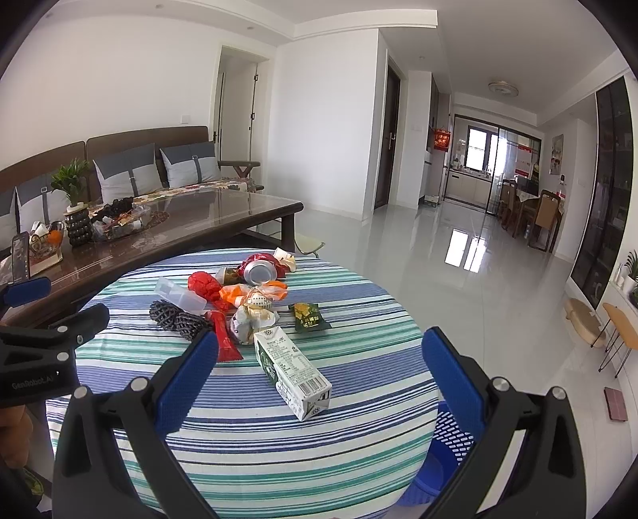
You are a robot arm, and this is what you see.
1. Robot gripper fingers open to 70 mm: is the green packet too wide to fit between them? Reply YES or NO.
NO.
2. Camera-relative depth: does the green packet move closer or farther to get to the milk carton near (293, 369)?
Closer.
